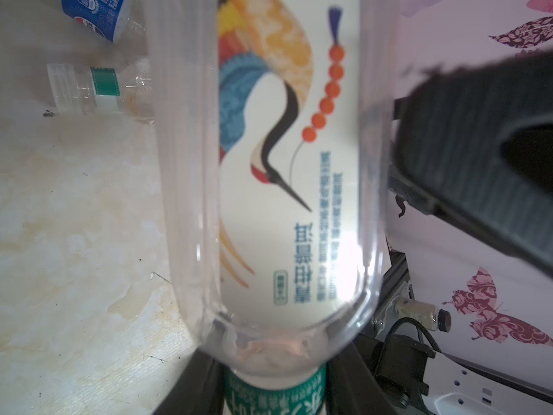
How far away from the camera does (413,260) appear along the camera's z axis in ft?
2.14

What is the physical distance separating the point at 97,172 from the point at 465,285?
29.81 inches

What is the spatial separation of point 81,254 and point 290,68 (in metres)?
0.28

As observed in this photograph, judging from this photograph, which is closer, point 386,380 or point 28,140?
point 28,140

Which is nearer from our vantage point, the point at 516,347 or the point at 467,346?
the point at 516,347

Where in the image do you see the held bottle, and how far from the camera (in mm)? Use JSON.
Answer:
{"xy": [277, 180], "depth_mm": 47}

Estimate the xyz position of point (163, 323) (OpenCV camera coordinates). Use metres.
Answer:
(-0.131, 0.124, 0.270)

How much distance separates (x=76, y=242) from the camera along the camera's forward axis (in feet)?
0.73

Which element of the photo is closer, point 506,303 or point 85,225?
point 85,225

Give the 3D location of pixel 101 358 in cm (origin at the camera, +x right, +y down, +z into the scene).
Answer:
(-17.4, 14.0, 23.3)

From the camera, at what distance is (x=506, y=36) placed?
409 mm

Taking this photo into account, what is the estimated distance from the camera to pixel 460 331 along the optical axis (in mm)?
616

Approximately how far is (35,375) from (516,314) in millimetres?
799

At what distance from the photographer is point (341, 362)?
7.3 cm

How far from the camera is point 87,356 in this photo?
0.23 metres

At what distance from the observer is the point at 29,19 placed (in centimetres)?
20.7

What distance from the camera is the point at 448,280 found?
0.60 metres

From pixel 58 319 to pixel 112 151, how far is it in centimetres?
15.8
